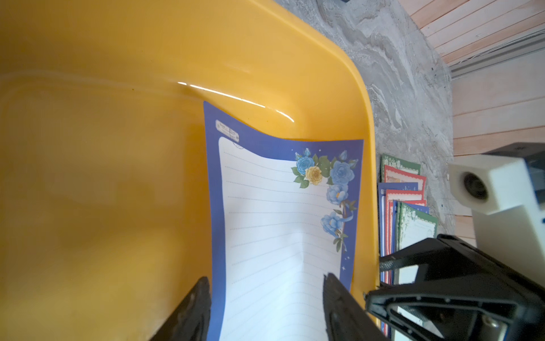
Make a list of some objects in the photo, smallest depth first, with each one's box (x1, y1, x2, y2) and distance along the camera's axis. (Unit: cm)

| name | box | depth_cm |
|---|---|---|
| yellow plastic tray | [0, 0, 378, 341] | 10.7 |
| blue floral stationery paper | [204, 102, 364, 341] | 17.4 |
| blue floral stationery paper | [378, 182, 418, 282] | 29.6 |
| stationery paper stack | [378, 154, 437, 341] | 34.3 |

